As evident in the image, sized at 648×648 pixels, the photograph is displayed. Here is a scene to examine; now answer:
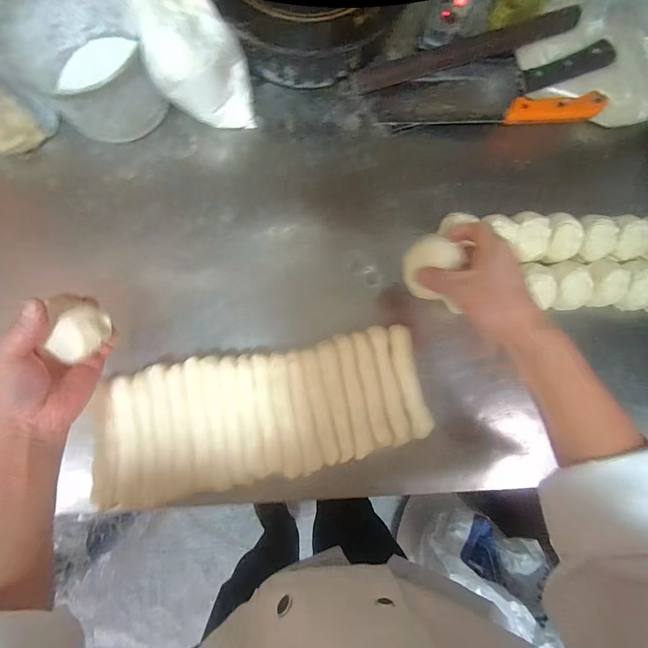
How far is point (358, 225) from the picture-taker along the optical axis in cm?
43.6

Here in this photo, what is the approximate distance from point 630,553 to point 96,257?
579mm

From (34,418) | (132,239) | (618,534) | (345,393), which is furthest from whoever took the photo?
(132,239)

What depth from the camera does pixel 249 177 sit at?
0.44 m

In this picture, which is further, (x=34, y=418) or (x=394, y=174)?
(x=394, y=174)

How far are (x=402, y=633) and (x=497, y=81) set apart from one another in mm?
608

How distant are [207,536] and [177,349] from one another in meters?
0.97

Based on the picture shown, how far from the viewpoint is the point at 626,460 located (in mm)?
249

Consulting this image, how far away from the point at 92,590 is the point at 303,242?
0.90 m

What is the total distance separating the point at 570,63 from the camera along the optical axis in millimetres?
443

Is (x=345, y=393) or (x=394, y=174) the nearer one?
(x=345, y=393)

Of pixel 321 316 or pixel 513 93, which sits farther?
pixel 513 93

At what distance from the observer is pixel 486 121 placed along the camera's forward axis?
0.45 meters

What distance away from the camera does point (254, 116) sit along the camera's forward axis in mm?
445

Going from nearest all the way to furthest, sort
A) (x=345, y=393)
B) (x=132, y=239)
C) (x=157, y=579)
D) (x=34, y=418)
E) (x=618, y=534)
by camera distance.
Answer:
1. (x=618, y=534)
2. (x=34, y=418)
3. (x=345, y=393)
4. (x=132, y=239)
5. (x=157, y=579)

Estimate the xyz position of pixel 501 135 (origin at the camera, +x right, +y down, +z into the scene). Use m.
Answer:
(0.239, -0.254, 0.454)

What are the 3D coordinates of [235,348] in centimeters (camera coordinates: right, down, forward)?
(-10.9, 3.1, 41.3)

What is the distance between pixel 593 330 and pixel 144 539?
128.4 cm

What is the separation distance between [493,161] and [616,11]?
8.81 inches

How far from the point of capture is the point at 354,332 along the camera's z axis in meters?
0.40

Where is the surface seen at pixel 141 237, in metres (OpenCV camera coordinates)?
(-0.231, -0.110, 0.427)

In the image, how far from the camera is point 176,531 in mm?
1075

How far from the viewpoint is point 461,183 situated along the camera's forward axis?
0.46m
